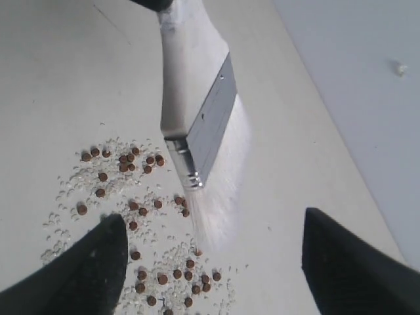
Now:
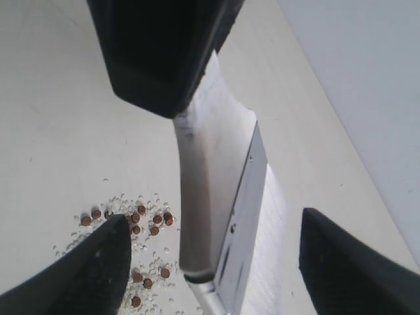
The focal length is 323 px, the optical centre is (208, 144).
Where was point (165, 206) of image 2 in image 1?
[157, 150]
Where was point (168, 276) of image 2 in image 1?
[160, 207]
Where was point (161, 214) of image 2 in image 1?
[153, 156]
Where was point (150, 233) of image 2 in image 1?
[144, 172]
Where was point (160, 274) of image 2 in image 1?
[153, 205]
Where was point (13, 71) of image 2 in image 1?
[12, 23]
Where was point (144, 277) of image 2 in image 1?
[139, 206]
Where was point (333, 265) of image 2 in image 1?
on the gripper
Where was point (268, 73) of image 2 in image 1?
[249, 39]
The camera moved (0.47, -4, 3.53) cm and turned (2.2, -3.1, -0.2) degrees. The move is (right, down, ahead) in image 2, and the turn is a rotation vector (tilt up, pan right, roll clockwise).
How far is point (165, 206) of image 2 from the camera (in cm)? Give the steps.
Same point in image 1: (157, 150)
Lens distortion: small
Without the rotation = (157, 150) rotated by (-2.2, 3.1, 0.2) degrees = (175, 162)
Disparity in y = 162 - 206 = -44 px
Pixels from centre = 162 - 144 = 18 px
Depth = (focal length * move down - pixels from centre * move ahead) / disparity = (323 * (-4) - 18 * 3.53) / (-44) = (-1292 - 63.54) / (-44) = -1355.54 / (-44) = 30.8 cm
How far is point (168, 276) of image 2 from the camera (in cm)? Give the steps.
Same point in image 1: (160, 207)
Lens distortion: small
Without the rotation = (160, 207) rotated by (-2.2, 3.1, 0.2) degrees = (177, 219)
Disparity in y = 219 - 276 = -57 px
Pixels from centre = 219 - 144 = 75 px
Depth = (focal length * move down - pixels from centre * move ahead) / disparity = (323 * (-4) - 75 * 3.53) / (-57) = (-1292 - 264.75) / (-57) = -1556.75 / (-57) = 27.3 cm
